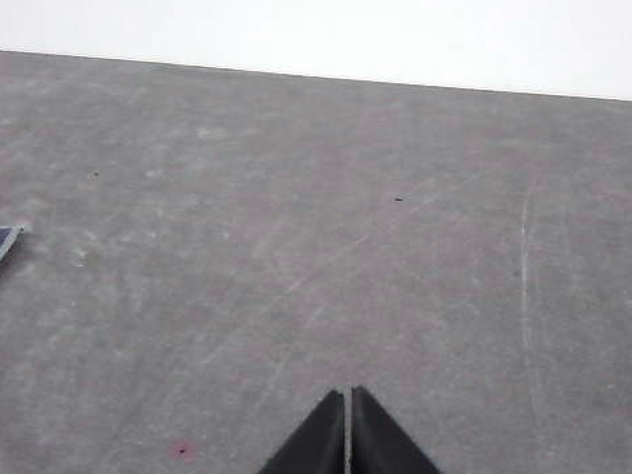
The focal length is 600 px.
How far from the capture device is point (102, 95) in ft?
2.000

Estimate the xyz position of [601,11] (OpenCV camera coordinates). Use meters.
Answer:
(0.302, -0.238, 0.640)

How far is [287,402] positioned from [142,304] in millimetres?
106

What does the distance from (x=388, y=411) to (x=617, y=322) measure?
0.154 metres

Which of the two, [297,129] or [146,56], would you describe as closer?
[297,129]

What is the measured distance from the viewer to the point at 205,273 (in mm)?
359

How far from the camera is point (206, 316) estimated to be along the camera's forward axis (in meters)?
0.324

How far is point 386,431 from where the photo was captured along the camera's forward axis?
0.332 feet

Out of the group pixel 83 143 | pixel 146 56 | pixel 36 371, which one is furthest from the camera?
pixel 146 56

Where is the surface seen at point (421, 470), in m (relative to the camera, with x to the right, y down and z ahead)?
(0.015, 0.034, 0.087)

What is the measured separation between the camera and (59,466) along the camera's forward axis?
0.790ft

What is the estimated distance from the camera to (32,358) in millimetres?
293

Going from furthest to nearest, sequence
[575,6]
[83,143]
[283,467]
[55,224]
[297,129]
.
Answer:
[575,6]
[297,129]
[83,143]
[55,224]
[283,467]

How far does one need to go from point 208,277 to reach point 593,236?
0.871ft

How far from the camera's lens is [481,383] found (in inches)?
11.35

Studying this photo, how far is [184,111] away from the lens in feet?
1.918

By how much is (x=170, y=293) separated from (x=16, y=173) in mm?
197

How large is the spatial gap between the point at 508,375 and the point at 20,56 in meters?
0.649

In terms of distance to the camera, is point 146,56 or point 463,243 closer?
point 463,243

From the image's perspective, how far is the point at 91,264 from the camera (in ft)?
1.189

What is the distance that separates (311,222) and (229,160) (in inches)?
4.61

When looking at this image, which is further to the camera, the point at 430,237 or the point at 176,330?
the point at 430,237

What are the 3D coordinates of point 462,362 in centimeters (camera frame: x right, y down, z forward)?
(7.4, 6.3, 30.0)
